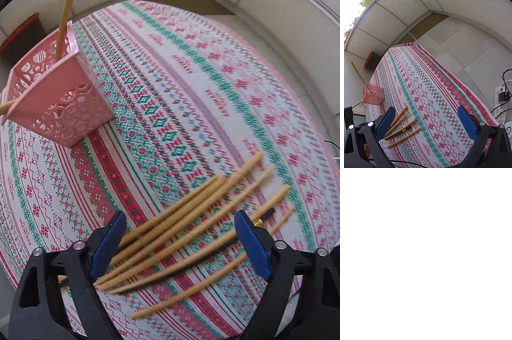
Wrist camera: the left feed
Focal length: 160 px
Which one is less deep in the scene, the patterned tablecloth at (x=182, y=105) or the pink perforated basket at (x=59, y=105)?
pink perforated basket

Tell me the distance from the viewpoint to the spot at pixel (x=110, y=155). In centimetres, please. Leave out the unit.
15.9

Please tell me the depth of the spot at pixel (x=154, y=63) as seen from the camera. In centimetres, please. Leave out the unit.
17.5

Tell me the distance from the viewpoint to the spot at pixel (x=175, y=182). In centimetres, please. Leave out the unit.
15.4

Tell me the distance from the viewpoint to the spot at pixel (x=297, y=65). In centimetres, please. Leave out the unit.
41.3

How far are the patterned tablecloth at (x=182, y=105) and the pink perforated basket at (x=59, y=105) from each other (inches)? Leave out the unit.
4.8

